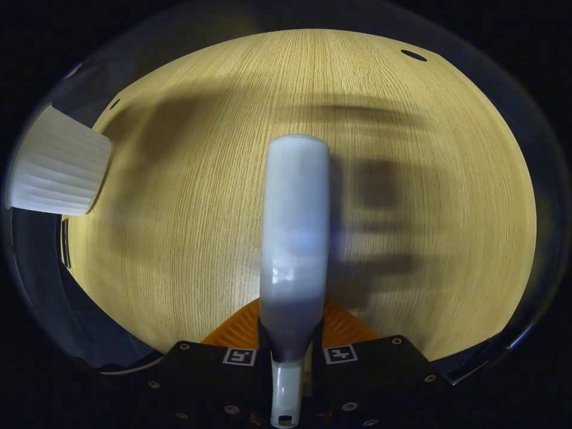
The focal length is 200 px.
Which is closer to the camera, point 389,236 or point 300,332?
point 300,332

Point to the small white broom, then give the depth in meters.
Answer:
(295, 238), 0.091 meters

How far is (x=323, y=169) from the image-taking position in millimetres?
97

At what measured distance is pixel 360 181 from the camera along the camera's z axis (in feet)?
0.46

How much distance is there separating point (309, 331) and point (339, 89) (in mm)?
230

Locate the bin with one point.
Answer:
[58, 164]

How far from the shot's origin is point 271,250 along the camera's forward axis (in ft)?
0.31

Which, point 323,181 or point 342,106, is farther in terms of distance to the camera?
point 342,106

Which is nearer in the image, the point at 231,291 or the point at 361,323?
the point at 361,323

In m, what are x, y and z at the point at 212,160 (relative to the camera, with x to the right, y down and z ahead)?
(-0.067, -0.058, 0.167)

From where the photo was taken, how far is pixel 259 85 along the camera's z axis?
177mm

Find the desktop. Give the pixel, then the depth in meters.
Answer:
(199, 238), 0.156 meters

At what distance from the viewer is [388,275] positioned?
4.82 inches

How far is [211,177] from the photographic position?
0.16m

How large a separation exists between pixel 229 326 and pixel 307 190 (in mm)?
90

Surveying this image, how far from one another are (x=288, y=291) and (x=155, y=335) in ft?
0.68

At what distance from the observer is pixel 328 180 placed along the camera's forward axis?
3.89 inches

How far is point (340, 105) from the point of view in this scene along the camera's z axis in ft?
0.50

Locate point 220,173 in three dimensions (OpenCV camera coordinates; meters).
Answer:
(-0.056, -0.042, 0.163)

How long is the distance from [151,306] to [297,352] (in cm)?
17.4
